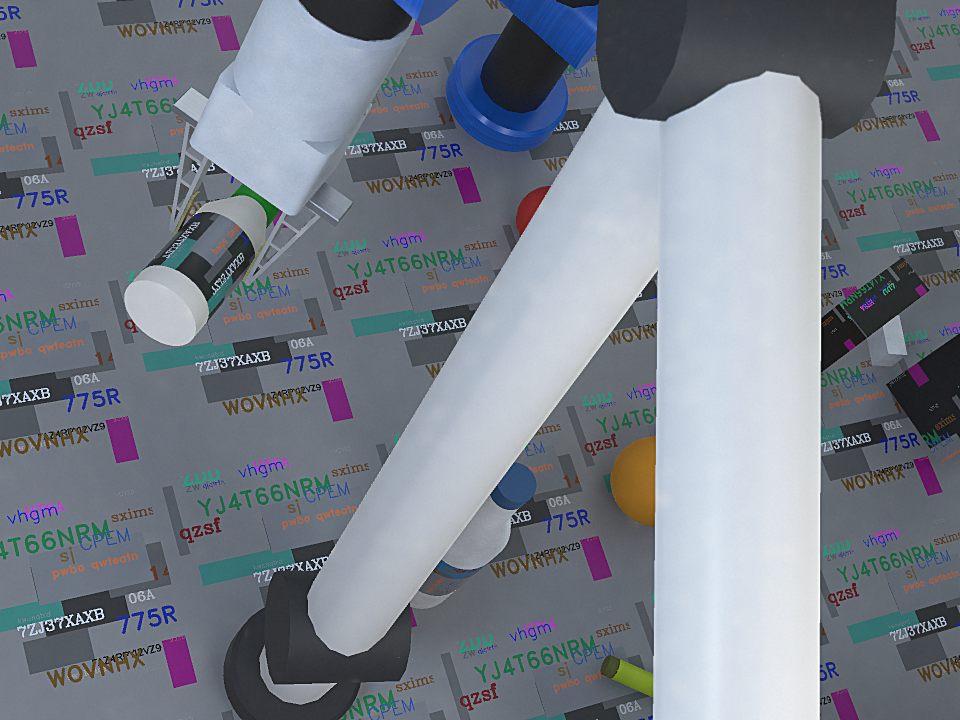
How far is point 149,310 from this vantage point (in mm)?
936

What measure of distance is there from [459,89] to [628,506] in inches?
16.86

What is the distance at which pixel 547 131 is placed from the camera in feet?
4.953

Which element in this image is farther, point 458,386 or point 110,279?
point 110,279

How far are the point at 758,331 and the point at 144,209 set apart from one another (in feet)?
2.948

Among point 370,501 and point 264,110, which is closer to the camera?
point 264,110

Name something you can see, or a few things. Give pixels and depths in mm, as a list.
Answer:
- bottle (199, 267): 935 mm

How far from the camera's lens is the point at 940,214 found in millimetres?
1681

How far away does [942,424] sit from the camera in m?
1.523

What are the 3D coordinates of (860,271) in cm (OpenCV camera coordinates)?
(38.7, -9.0, 161.2)

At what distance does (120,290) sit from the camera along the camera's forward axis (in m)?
1.331

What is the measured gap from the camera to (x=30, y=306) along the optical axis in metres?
1.299

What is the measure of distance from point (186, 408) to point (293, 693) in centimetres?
26.7

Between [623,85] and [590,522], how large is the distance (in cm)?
82.9

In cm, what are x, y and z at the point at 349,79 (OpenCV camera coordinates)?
(-6.7, -14.3, 80.7)

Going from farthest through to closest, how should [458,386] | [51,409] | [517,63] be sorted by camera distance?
[517,63]
[51,409]
[458,386]

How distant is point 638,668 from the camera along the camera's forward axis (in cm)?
133.5

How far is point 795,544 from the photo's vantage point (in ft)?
1.865
